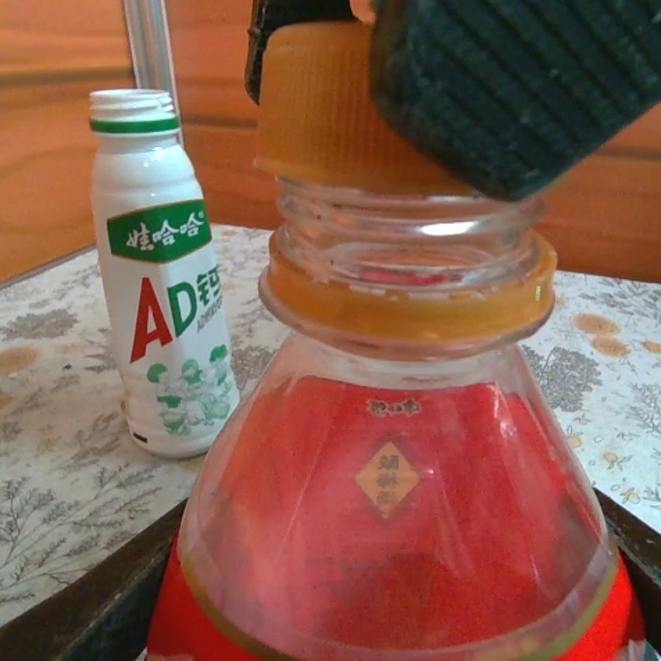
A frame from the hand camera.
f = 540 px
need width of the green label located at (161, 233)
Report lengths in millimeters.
26 mm.
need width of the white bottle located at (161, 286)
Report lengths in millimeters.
56 mm.
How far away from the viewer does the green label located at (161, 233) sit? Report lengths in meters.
0.262 m.
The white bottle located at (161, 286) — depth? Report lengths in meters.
0.271 m.
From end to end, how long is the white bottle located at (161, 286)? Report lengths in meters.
0.199 m.
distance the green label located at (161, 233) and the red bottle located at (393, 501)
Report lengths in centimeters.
23.0 cm.
